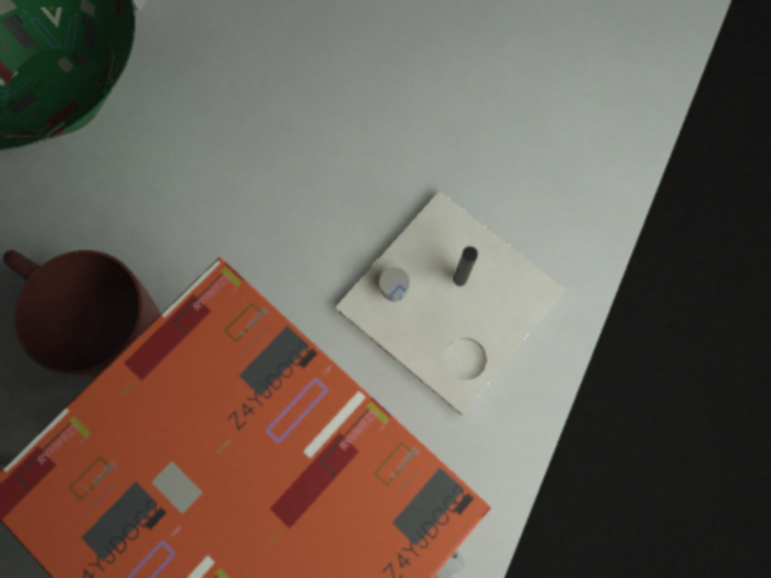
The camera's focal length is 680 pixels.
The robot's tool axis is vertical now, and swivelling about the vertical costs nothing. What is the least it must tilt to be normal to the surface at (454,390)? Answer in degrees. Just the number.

0

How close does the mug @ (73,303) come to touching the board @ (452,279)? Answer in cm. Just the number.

11.3

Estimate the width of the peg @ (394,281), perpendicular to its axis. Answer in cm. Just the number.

1.9

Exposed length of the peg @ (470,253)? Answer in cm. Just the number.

5.6

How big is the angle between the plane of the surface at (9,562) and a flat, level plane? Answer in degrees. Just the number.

0

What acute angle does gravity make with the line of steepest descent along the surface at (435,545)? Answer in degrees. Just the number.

90

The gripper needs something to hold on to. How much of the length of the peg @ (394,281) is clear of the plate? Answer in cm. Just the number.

1.5

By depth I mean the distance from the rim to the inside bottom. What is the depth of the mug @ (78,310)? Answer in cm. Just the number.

5.8

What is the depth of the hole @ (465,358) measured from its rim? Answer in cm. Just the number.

0.6

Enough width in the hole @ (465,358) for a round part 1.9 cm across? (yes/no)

Yes

